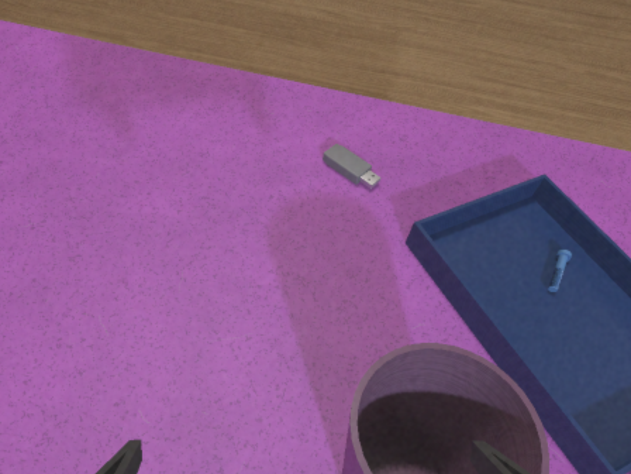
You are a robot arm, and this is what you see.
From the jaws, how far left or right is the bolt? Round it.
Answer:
Right 20 cm.
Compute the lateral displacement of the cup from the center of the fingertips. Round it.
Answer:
Right 8 cm.
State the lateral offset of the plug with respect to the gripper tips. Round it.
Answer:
Right 6 cm.
